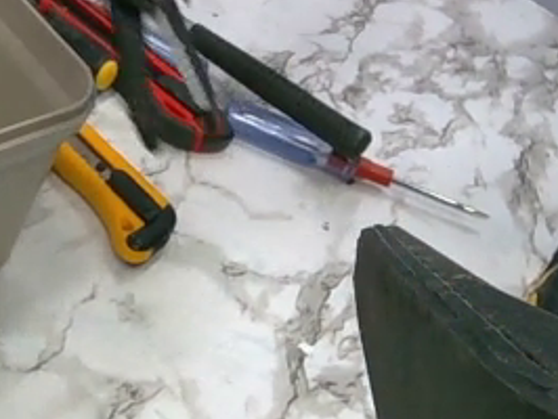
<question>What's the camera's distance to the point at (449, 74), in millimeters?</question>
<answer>About 613 mm from the camera.</answer>
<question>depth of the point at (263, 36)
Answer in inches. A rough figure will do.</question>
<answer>22 in, roughly.</answer>
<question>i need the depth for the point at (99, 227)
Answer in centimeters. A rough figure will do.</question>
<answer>39 cm, roughly.</answer>
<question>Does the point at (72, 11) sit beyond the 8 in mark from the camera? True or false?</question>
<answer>True</answer>
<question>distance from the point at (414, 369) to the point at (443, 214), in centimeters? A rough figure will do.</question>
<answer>Around 39 cm.</answer>
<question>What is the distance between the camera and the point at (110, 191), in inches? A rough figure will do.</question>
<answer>The depth is 15 in.</answer>
